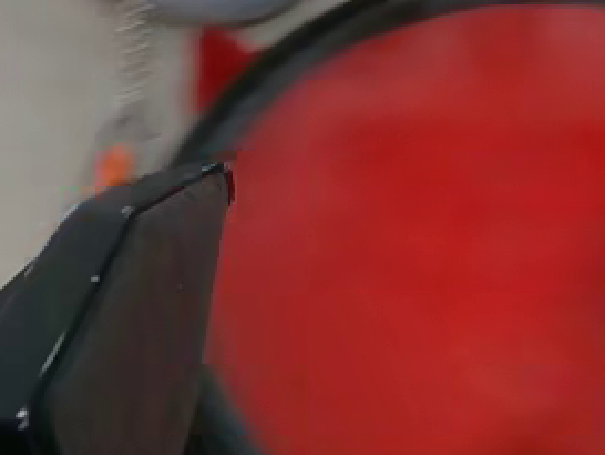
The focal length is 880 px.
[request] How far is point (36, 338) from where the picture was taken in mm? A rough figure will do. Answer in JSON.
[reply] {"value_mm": 69}
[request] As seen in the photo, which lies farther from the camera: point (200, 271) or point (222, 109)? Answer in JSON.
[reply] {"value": "point (222, 109)"}
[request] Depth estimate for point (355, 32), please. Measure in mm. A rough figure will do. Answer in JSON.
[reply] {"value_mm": 197}
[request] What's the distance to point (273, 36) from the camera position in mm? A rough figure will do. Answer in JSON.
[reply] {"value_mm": 214}
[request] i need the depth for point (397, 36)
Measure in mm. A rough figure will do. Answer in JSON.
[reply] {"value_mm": 198}
